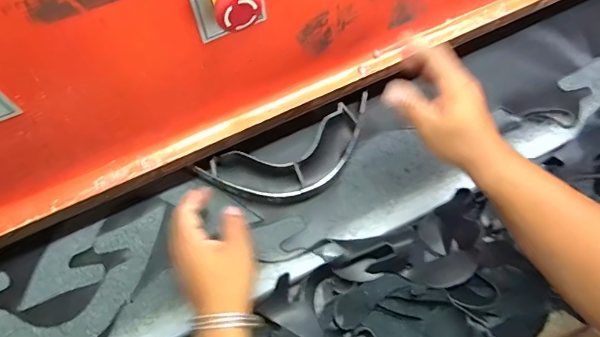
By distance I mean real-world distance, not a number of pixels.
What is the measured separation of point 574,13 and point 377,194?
1.415 feet

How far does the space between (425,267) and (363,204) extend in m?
0.100

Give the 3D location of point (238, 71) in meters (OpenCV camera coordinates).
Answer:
(-0.061, -0.096, 0.414)

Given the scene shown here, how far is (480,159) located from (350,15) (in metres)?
0.192

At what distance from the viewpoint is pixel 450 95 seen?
39.0cm

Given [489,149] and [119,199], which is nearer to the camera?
[489,149]

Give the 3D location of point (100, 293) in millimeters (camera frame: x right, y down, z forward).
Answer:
(-220, 138, 463)

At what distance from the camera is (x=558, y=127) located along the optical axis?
545 mm

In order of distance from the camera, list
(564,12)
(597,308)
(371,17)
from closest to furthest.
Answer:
(597,308) → (371,17) → (564,12)

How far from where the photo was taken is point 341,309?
46.0cm

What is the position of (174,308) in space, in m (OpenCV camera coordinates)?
(-0.138, 0.153, 0.458)

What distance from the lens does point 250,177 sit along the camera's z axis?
0.519 metres

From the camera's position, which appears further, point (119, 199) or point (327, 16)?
point (119, 199)

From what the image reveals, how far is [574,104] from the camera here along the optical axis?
552 mm

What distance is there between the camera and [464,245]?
1.668 ft

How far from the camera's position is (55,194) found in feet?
1.410

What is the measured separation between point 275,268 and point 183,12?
28.5 centimetres

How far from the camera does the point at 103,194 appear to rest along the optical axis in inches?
17.60

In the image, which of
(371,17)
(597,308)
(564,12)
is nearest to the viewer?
(597,308)

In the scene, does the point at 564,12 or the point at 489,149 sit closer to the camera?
the point at 489,149

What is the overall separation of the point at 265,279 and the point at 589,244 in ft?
1.024

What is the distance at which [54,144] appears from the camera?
1.287ft

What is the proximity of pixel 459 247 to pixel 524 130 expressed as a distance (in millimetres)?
181
